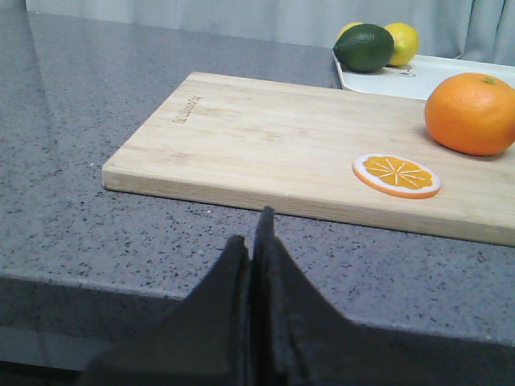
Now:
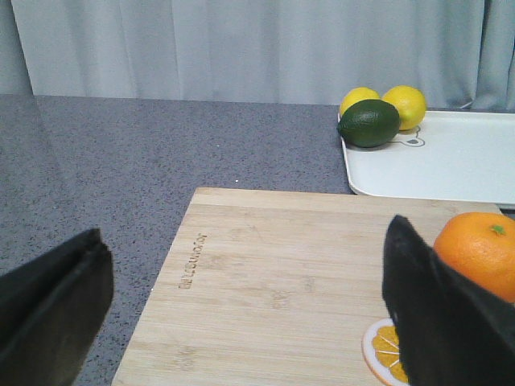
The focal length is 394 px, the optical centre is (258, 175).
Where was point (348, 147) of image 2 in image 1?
[342, 68]
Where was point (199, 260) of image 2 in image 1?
[194, 110]
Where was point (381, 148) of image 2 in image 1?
[374, 74]
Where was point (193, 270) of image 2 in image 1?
[187, 114]
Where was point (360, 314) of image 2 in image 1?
[351, 151]
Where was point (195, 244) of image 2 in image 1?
[189, 101]
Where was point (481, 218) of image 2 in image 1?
[473, 75]
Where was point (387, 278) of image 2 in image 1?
on the gripper
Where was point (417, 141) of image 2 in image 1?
[408, 74]
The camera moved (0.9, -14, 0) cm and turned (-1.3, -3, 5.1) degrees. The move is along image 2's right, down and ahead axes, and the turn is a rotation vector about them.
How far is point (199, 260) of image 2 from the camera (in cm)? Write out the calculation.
Match in image 1: (194, 110)
Lens distortion: small
Without the rotation = (194, 110) rotated by (1.3, 3, -5.1) degrees = (209, 106)
Shift in y = 106 − 260 = -154 px
Pixels from centre = 106 − 175 = -69 px
Depth = (focal length × move down − pixels from centre × move ahead) ÷ shift = (394 × (-14) − (-69) × 0) ÷ (-154) = (-5516 − 0) ÷ (-154) = -5516 ÷ (-154) = 35.8 cm
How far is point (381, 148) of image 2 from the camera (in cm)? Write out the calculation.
Match in image 1: (374, 74)
Lens distortion: small
Without the rotation = (374, 74) rotated by (1.3, 3, -5.1) degrees = (387, 52)
Shift in y = 52 − 148 = -96 px
Pixels from centre = 52 − 175 = -123 px
Depth = (focal length × move down − pixels from centre × move ahead) ÷ shift = (394 × (-14) − (-123) × 0) ÷ (-96) = (-5516 − 0) ÷ (-96) = -5516 ÷ (-96) = 57.5 cm
